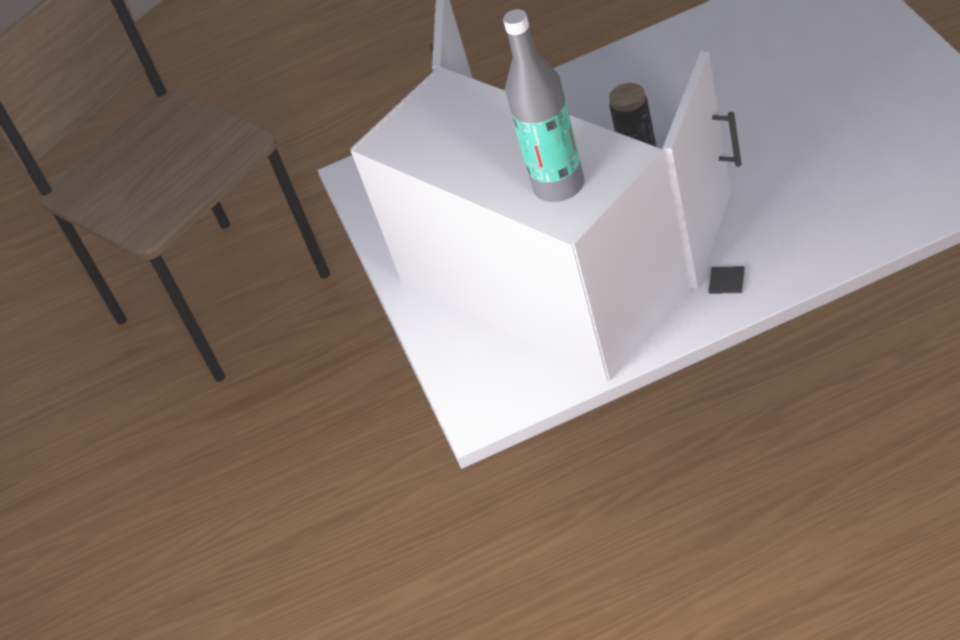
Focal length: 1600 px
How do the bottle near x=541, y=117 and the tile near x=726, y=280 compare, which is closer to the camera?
bottle
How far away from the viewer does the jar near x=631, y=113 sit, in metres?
2.65
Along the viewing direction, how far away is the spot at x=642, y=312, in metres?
2.42
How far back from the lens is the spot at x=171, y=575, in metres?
3.49
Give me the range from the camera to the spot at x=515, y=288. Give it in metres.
2.40
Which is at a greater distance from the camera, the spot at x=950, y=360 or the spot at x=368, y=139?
spot at x=950, y=360
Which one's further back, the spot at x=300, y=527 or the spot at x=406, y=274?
spot at x=300, y=527
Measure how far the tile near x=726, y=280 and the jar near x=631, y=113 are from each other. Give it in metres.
0.35
